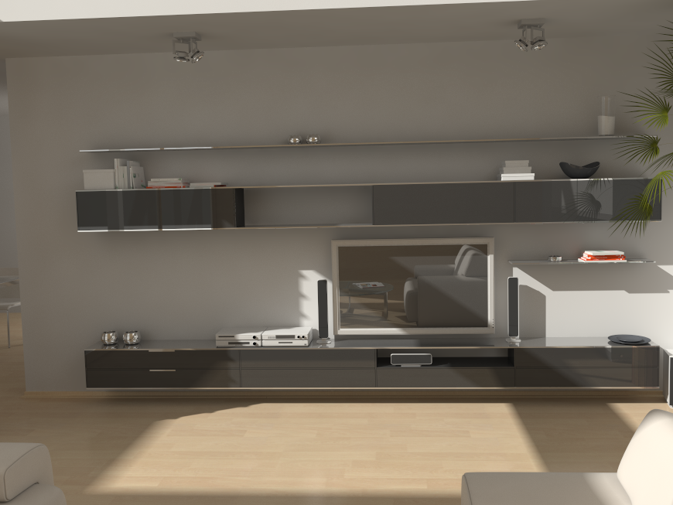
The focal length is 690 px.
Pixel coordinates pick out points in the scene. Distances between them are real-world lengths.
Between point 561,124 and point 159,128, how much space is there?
10.0 feet

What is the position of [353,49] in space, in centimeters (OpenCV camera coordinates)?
(13, -153, 514)

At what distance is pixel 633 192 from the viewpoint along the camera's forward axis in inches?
188

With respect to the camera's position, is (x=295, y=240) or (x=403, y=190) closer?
(x=403, y=190)

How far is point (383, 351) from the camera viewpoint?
5.35m

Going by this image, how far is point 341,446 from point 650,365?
232 centimetres

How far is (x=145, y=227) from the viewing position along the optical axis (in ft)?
16.7

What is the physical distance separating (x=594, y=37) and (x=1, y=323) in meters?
7.67

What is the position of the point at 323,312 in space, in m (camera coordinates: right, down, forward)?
(-0.10, 0.46, 5.22)

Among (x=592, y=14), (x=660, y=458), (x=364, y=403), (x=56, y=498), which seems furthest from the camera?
(x=364, y=403)

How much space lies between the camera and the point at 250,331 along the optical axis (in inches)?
207

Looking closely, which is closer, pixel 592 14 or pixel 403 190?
pixel 592 14

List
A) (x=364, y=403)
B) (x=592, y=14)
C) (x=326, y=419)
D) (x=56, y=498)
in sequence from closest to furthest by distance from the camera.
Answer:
(x=56, y=498), (x=592, y=14), (x=326, y=419), (x=364, y=403)

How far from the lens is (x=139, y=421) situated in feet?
16.2

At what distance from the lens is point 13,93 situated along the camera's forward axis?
17.7 feet

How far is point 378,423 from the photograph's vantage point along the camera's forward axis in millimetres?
4776

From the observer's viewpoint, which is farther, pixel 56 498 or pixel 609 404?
pixel 609 404

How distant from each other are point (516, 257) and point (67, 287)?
3534mm

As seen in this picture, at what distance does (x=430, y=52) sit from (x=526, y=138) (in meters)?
0.96

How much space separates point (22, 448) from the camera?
9.61 feet

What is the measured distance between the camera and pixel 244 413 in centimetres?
507

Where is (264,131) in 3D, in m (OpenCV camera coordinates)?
(-0.55, -0.93, 5.26)

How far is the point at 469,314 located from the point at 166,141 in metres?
2.68
